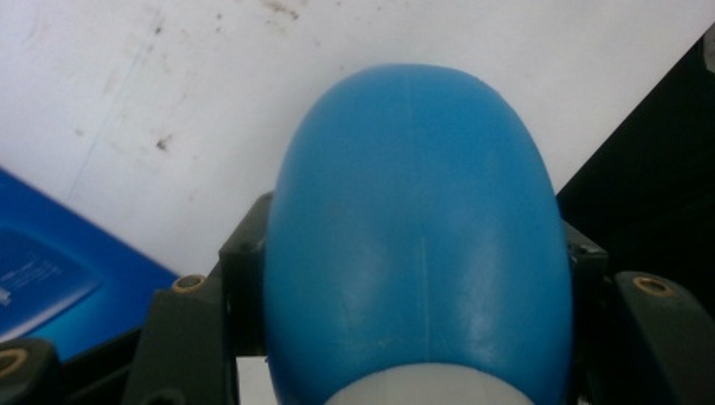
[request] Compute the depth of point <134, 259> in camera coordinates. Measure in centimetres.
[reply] 27.6 centimetres
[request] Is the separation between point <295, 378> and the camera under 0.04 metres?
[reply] no
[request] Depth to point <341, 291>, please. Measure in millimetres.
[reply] 65 millimetres
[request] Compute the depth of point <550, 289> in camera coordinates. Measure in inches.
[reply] 2.7 inches
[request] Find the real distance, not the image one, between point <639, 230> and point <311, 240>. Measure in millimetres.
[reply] 421 millimetres
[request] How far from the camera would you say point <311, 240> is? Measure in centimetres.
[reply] 7.0 centimetres
